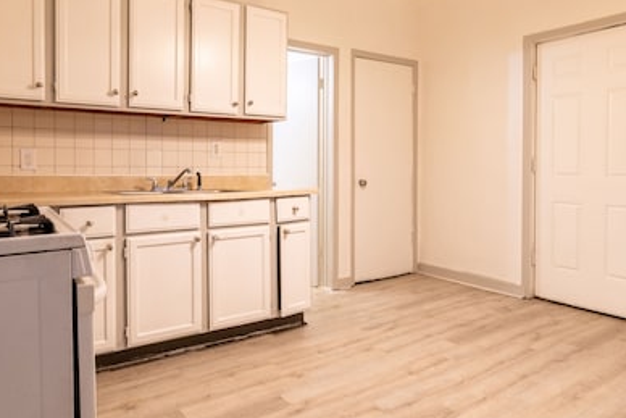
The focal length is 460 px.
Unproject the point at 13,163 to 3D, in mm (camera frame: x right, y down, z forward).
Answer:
(-1698, -255, 2435)

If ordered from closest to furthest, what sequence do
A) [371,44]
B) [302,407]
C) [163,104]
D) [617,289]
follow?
[302,407], [163,104], [617,289], [371,44]

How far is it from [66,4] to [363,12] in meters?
2.58

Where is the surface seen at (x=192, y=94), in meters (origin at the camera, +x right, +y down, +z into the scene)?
(-0.76, -0.72, 2.79)

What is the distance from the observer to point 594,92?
3.45 metres

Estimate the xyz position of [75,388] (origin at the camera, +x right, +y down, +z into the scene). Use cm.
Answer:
(-52, 39, 98)

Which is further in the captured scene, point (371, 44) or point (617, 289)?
point (371, 44)

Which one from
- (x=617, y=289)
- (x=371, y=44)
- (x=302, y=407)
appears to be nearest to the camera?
(x=302, y=407)

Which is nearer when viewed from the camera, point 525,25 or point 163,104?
point 163,104

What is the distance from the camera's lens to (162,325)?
8.12 feet

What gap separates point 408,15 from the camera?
14.5 ft

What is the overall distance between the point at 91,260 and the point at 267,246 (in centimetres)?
190

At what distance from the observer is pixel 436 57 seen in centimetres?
439

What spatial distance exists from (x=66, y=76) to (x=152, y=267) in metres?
1.13

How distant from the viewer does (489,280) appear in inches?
162

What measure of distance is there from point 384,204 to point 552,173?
4.38 feet

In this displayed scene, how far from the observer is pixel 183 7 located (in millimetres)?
2693

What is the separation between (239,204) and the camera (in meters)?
2.75

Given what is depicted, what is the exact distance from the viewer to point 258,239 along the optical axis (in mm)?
2848

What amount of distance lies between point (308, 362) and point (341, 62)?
2477mm

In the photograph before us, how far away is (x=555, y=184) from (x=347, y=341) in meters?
2.08

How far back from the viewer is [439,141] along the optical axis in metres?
4.45

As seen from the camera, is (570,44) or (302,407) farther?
(570,44)
